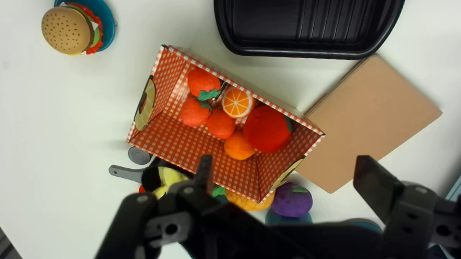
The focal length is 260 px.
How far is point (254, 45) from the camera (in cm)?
41.4
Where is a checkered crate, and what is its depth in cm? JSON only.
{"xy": [177, 142], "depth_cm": 47.4}
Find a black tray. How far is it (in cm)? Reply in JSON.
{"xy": [324, 29], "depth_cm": 41.0}
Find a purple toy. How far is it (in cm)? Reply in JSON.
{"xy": [292, 204], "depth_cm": 53.1}
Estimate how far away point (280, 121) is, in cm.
41.9
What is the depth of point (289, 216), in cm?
54.4
